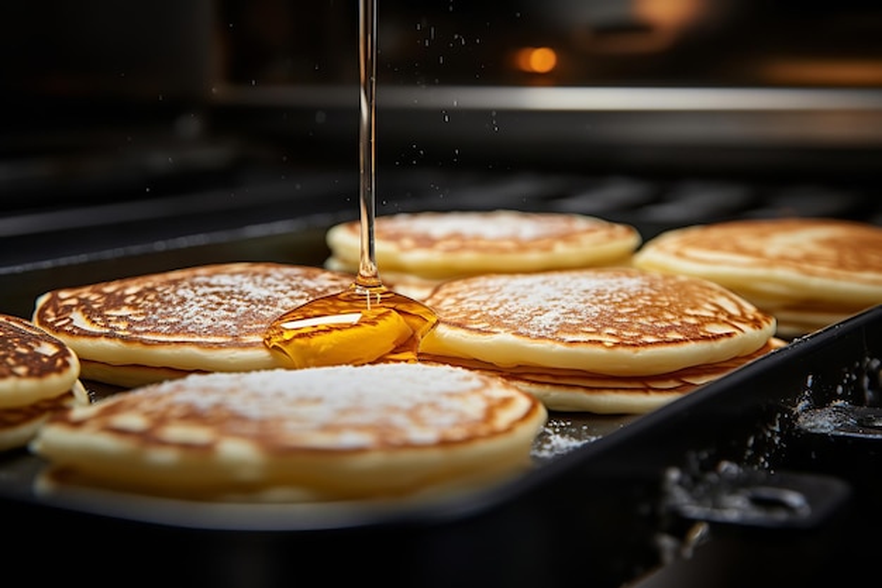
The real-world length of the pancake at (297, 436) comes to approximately 103 mm.
